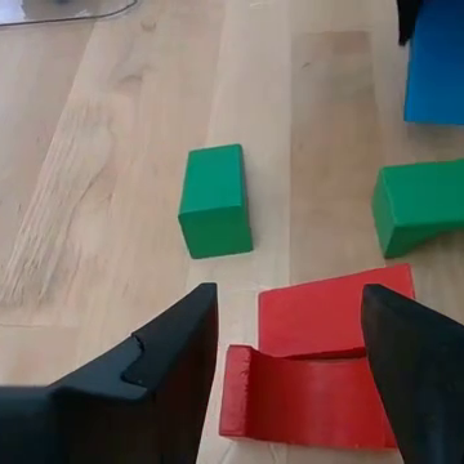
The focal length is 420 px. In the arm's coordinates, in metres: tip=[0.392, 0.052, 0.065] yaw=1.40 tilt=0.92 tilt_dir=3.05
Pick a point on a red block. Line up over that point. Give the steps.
Red block: at (308, 311)
Going straight down, the gripper lands at: (296, 367)
Gap right in the picture ≈ 0.006 m
Gap up in the picture ≈ 0.021 m
Picture right, in the arm's axes = (cos(yaw), sin(yaw)) = (cos(1.40), sin(1.40)) = (0.170, 0.985)
Picture up, in the arm's axes = (-sin(yaw), cos(yaw)) = (-0.985, 0.170)
Move = gap right · picture right + gap up · picture up = 0.006 · (0.170, 0.985) + 0.021 · (-0.985, 0.170) = (-0.020, 0.009) m
Target = tip + move = (0.392, 0.052) + (-0.020, 0.009) = (0.372, 0.061) m
Length of the move = √((-0.020)² + 0.009²) = 0.022 m
Lined up to begin with (within 0.02 m)? 0.022 ≥ 0.02, so no
